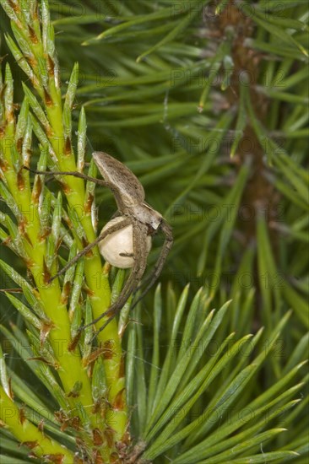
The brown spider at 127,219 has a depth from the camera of 5.9 in.
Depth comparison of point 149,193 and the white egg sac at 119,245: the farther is point 149,193.
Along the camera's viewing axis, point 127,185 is 5.9 in out.
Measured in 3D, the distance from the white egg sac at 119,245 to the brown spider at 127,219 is 0.2 in.
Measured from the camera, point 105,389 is 5.8 in away.
